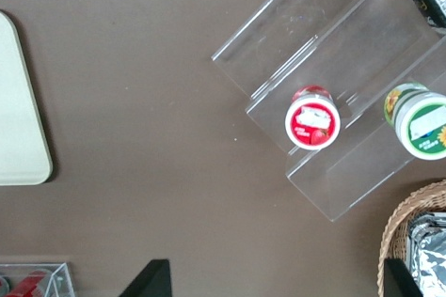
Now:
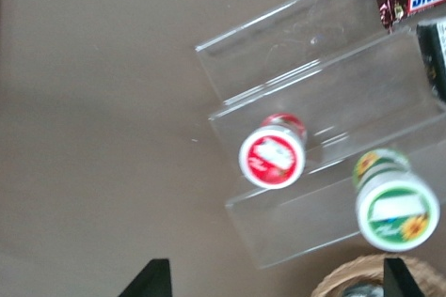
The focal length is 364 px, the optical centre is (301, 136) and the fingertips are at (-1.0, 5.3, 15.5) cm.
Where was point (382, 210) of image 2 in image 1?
[418, 128]
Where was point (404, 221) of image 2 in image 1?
[439, 131]
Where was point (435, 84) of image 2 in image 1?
[428, 14]
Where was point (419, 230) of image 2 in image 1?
out of view
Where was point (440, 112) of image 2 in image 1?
[441, 36]
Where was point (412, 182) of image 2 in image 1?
[436, 97]
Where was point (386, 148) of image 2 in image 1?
[404, 83]
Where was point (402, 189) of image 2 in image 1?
[429, 105]
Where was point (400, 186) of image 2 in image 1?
[426, 104]
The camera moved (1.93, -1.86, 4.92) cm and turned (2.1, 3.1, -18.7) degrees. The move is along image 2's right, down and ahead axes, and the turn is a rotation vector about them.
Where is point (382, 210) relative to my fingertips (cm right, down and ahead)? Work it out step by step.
Same point in image 1: (418, 128)
Lens distortion: small
With the camera's turn undone = (418, 128) rotated by (-2.1, -3.1, 18.7) degrees = (391, 175)
Parallax in y = 175 - 210 = -35 px
Pixels from centre = 175 - 136 = 39 px
Depth = (focal length * move down - pixels from centre * move ahead) / parallax = (364 * (-1.86) - 39 * 4.92) / (-35) = (-677.04 - 191.88) / (-35) = -868.92 / (-35) = 24.8 cm
Right of the camera = (x - centre x) * depth / focal length = (382 - 301) * 24.8 / 364 = 5.5 cm
Down from the camera = (y - centre y) * depth / focal length = (210 - 136) * 24.8 / 364 = 5.0 cm
From the fingertips = (right, down, depth) - fingertips = (5.5, 5.0, 24.8) - (-1.0, 5.3, 15.5) = (6.5, -0.3, 9.3) cm
Between the fingers? no
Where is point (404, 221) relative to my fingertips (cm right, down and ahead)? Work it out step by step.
Same point in image 1: (439, 131)
Lens distortion: small
With the camera's turn undone = (439, 131) rotated by (-2.1, -3.1, 18.7) degrees = (410, 185)
Parallax in y = 185 - 221 = -36 px
Pixels from centre = 185 - 136 = 49 px
Depth = (focal length * move down - pixels from centre * move ahead) / parallax = (364 * (-1.86) - 49 * 4.92) / (-36) = (-677.04 - 241.08) / (-36) = -918.12 / (-36) = 25.5 cm
Right of the camera = (x - centre x) * depth / focal length = (404 - 301) * 25.5 / 364 = 7.2 cm
Down from the camera = (y - centre y) * depth / focal length = (221 - 136) * 25.5 / 364 = 6.0 cm
From the fingertips = (right, down, depth) - fingertips = (7.2, 6.0, 25.5) - (-1.0, 5.3, 15.5) = (8.2, 0.7, 10.0) cm
Between the fingers? no
